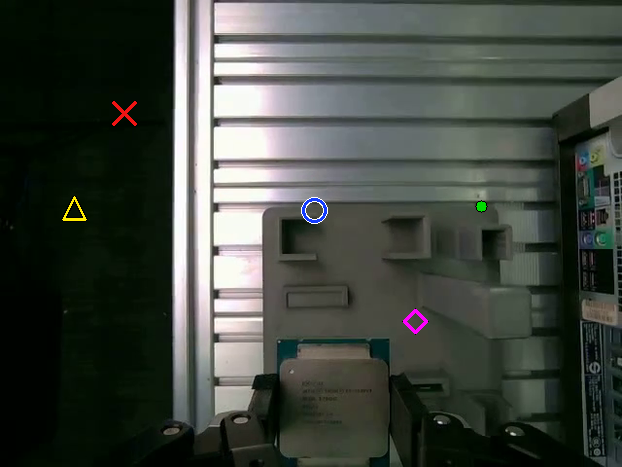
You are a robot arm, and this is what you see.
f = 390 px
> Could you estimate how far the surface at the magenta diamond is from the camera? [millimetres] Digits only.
351
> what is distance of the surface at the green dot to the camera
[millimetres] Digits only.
358
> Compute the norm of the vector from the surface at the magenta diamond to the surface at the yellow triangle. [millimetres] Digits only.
1177
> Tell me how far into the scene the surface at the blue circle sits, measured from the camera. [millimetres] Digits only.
354
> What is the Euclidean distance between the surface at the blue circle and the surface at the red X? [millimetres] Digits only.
1070
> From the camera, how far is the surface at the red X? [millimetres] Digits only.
1183
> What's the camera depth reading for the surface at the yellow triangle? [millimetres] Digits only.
1179
